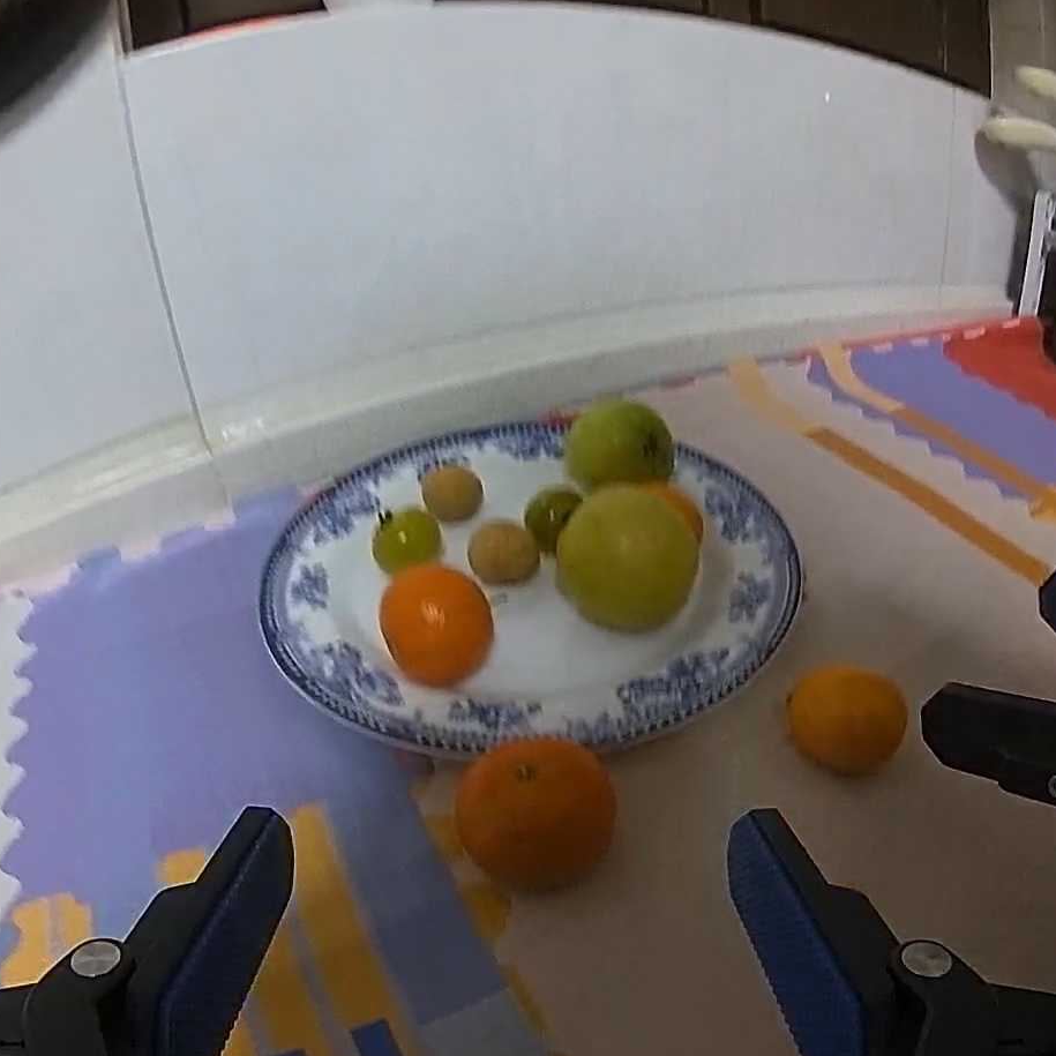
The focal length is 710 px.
Query: Give me the width of the green apple at column 623, row 548, please. Answer in m. Tell me briefly.
Result: Roughly 0.048 m.
Query: Can you tell me whether the green apple at column 623, row 548 or the small brown round fruit at column 502, row 553 is closer to the camera? Tell me briefly.
Result: The green apple is the nearer one.
Query: What's the distance to the blue-and-white plate from the camera position? Answer in m. Tell me briefly.
Result: Roughly 0.239 m from the viewpoint.
